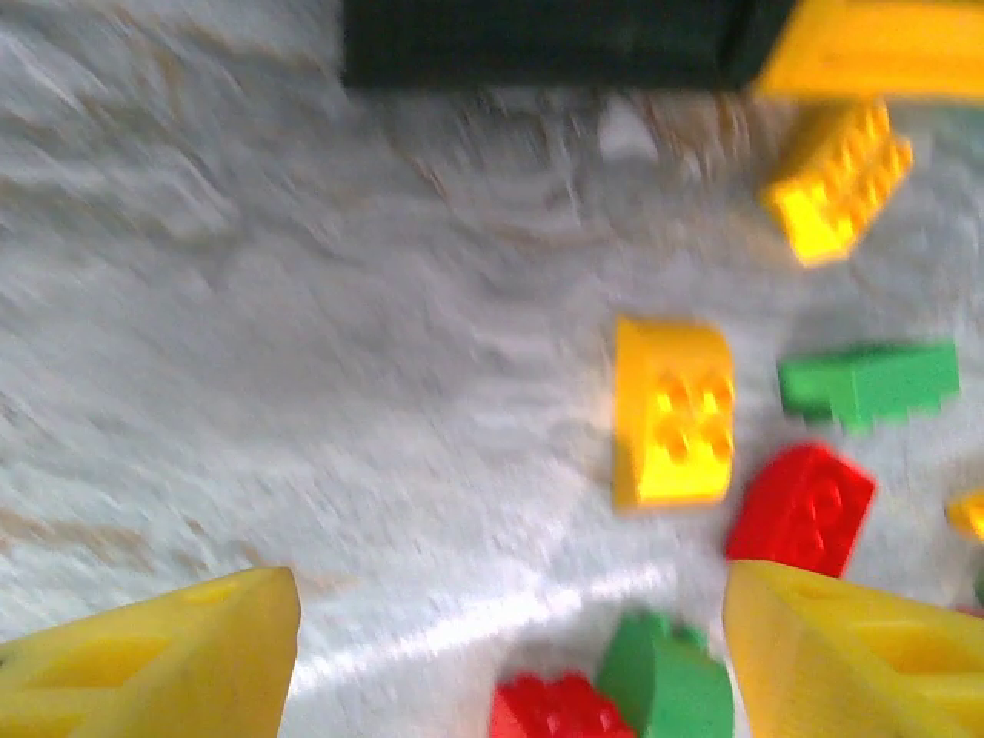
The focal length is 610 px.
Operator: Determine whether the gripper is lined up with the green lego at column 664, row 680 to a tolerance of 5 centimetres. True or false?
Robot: False
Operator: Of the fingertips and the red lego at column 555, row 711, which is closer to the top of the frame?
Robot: The fingertips
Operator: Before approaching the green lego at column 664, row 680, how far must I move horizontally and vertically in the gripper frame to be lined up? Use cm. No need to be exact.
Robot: 5 centimetres right / 9 centimetres down
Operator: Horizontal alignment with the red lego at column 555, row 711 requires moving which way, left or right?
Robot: Right
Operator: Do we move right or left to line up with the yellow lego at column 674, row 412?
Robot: Right
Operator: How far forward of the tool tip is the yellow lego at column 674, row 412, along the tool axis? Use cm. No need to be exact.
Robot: 9 centimetres
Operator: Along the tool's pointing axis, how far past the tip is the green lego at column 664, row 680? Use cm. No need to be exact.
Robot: 5 centimetres
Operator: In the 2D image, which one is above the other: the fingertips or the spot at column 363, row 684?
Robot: The fingertips
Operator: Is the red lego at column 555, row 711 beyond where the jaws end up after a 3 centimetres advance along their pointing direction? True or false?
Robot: True
